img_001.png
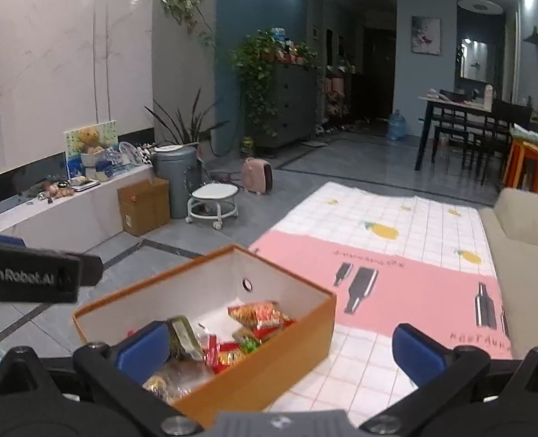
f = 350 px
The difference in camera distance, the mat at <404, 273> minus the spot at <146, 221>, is -3 feet.
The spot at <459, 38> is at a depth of 12 feet.
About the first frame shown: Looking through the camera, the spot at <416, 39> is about 13 feet away.
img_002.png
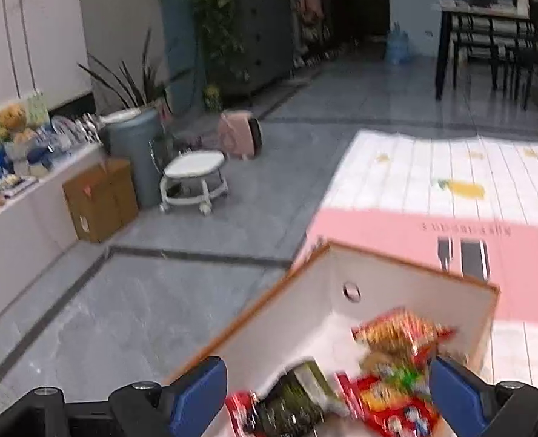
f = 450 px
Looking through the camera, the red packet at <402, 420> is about 1 foot away.
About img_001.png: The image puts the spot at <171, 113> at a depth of 7 feet.
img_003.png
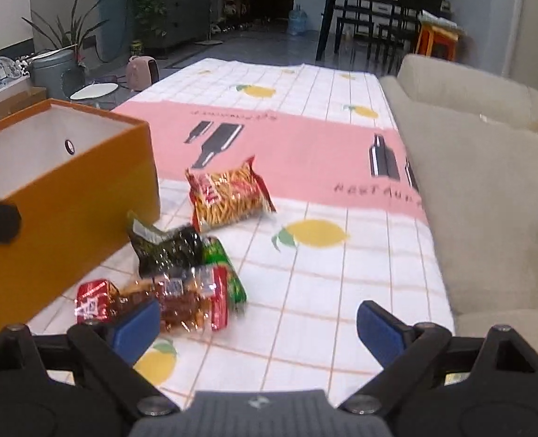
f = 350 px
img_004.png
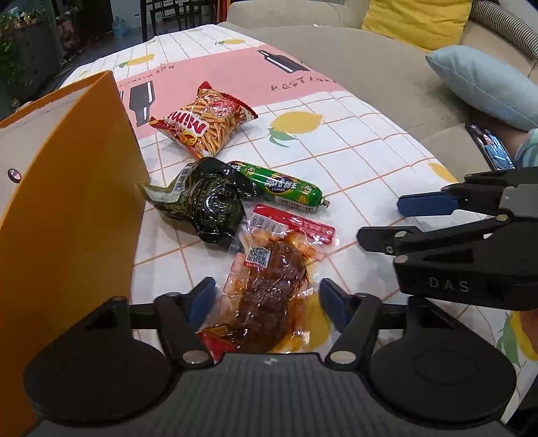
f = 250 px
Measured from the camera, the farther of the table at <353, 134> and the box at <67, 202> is the table.
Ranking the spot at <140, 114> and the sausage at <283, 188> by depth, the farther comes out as the spot at <140, 114>.
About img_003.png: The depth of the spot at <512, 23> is 5 feet.
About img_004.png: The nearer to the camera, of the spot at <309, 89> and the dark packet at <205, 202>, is the dark packet at <205, 202>.
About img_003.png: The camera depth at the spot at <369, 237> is 1 foot.
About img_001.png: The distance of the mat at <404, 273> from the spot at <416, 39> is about 15 feet.
